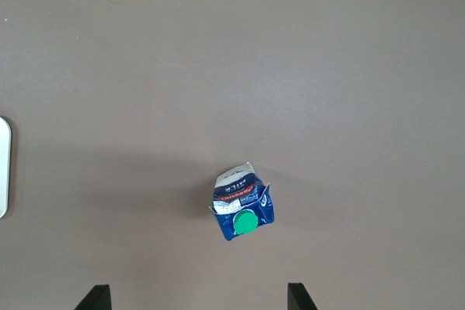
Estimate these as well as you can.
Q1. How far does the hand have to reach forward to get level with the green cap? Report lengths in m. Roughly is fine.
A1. 0.23 m

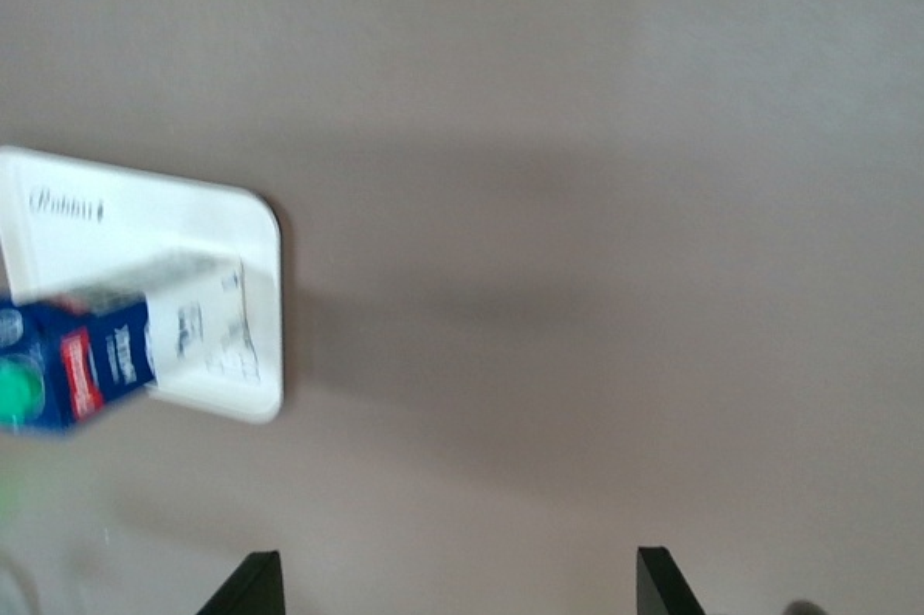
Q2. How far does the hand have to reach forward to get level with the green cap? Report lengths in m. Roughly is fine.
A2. 0.21 m

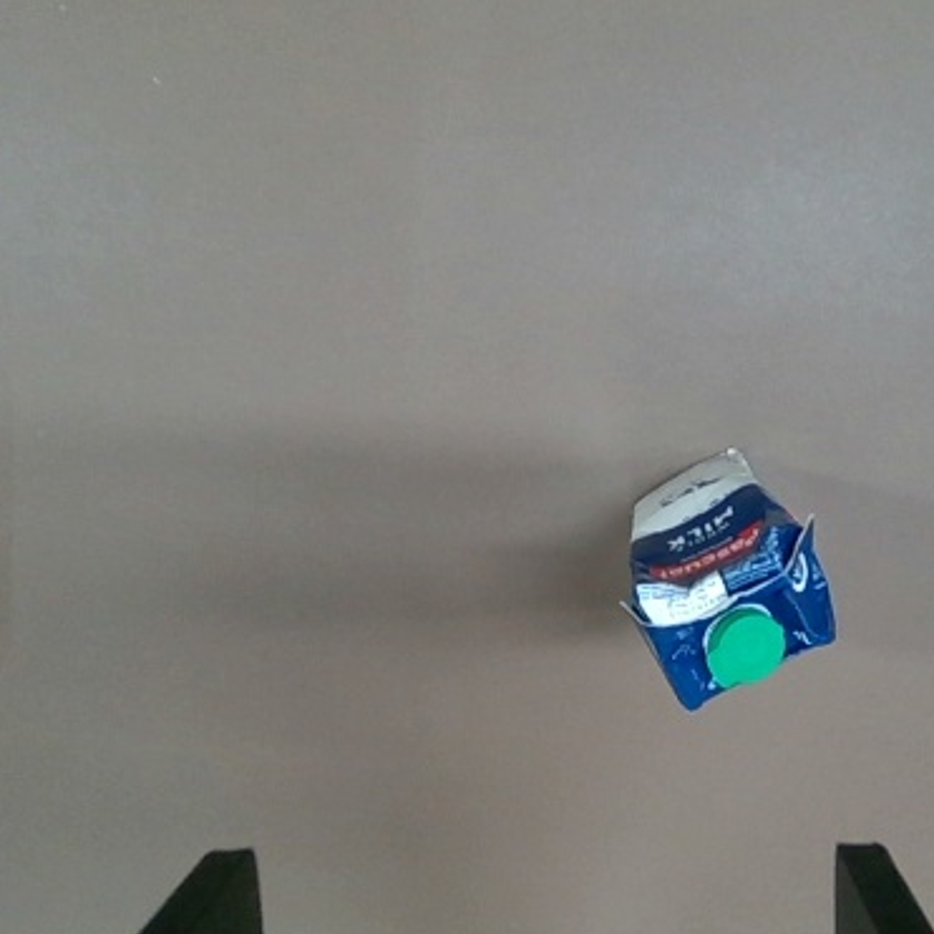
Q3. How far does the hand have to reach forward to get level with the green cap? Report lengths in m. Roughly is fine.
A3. 0.23 m

